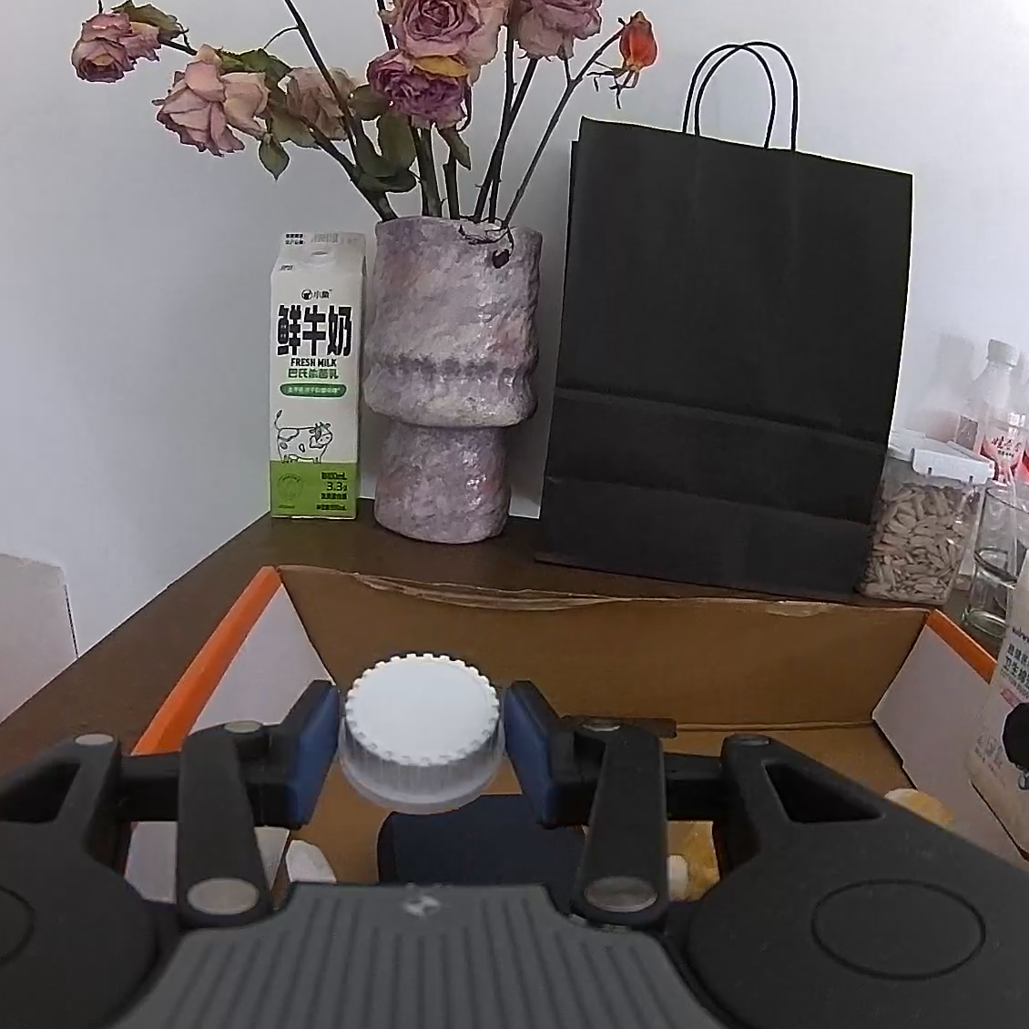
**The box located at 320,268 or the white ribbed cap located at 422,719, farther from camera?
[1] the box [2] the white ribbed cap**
1

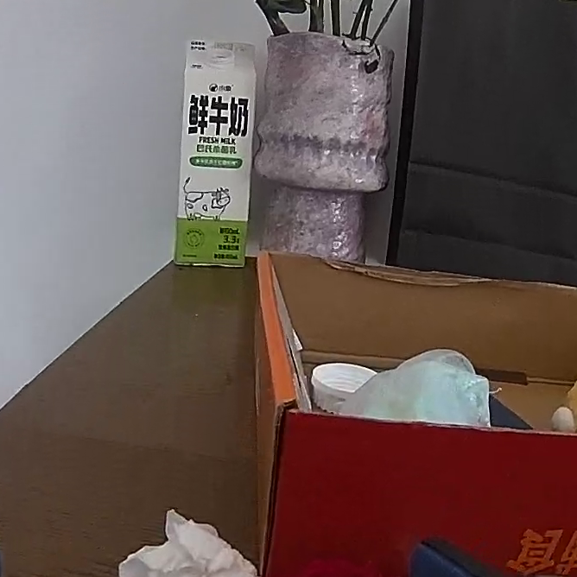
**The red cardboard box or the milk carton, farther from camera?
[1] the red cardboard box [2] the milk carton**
2

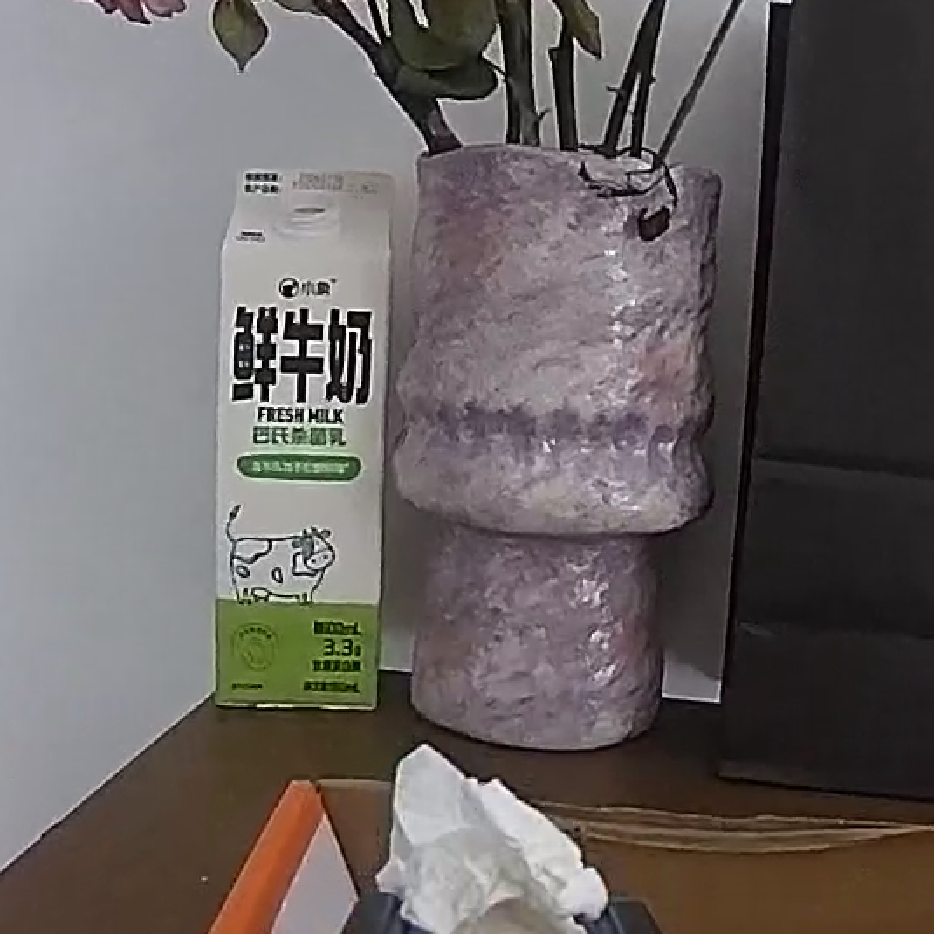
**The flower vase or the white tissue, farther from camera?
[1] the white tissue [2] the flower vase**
2

